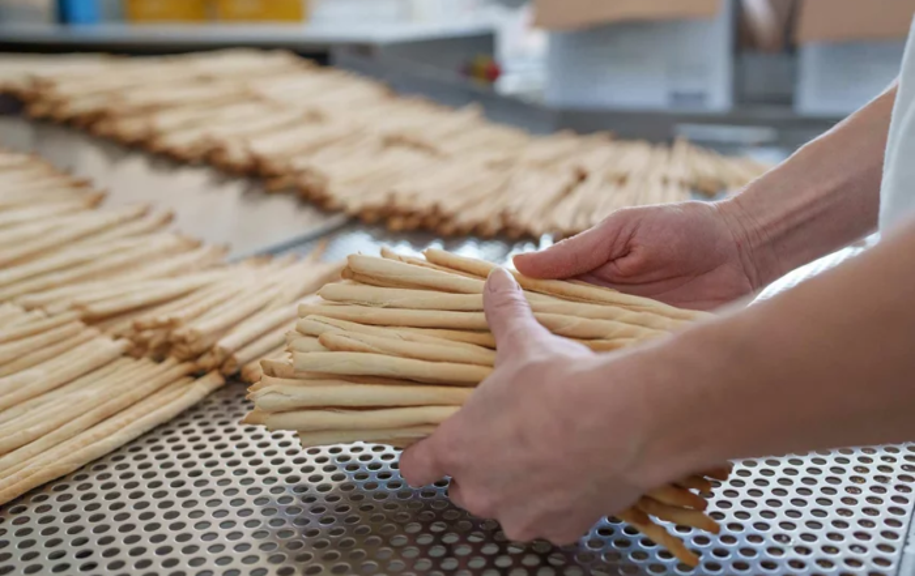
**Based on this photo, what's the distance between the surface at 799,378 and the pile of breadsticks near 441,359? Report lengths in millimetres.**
roughly 159 mm

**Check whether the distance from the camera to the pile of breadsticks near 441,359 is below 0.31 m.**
nope

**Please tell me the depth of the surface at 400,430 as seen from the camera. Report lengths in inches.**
roughly 22.1 in

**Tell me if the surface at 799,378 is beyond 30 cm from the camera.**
yep

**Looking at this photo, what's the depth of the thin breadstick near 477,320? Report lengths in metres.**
roughly 0.584 m

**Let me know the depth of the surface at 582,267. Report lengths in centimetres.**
roughly 64.2 cm

